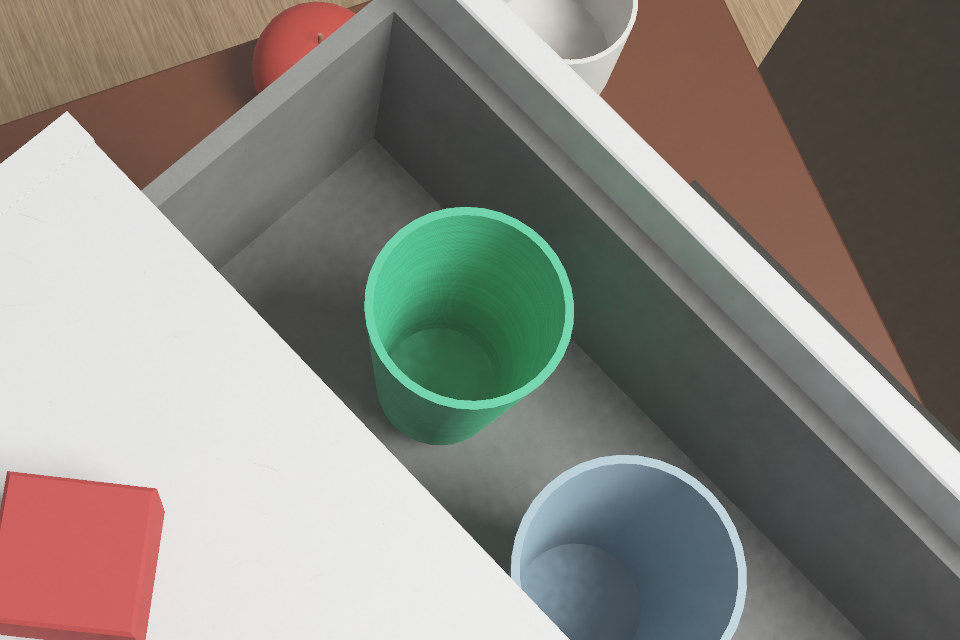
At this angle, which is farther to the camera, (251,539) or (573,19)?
(573,19)

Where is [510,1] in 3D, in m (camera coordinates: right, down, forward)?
(0.020, -0.209, 1.133)

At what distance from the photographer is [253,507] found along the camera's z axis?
0.514 m

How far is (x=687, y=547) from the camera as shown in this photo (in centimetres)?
62.4

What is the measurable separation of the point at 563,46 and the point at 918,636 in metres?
0.577

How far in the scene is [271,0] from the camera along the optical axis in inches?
80.45

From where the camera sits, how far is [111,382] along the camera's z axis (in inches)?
20.45

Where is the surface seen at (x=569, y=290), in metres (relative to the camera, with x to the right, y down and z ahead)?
(0.031, -0.010, 0.599)

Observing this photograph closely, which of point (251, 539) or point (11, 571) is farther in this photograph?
point (251, 539)

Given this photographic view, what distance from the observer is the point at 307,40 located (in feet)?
3.388

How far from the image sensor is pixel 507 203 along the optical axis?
0.659 meters

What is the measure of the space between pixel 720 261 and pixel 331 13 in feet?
1.741

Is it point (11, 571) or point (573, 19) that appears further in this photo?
point (573, 19)

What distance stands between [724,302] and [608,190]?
0.183ft

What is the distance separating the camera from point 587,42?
1.131 m

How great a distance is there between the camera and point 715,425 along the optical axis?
0.654m

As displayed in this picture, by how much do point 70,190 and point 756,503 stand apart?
0.298m

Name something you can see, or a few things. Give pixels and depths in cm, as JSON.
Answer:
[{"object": "cup", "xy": [464, 321], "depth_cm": 69.1}]
